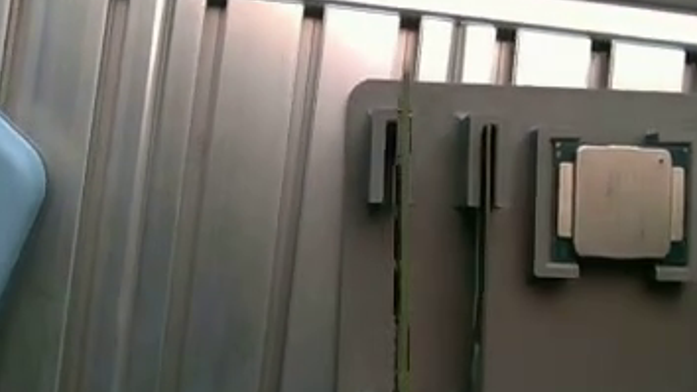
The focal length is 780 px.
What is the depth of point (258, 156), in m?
0.314
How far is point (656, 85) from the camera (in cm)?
31.9
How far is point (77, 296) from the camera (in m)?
0.309
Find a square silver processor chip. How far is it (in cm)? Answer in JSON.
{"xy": [623, 196], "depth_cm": 29.5}
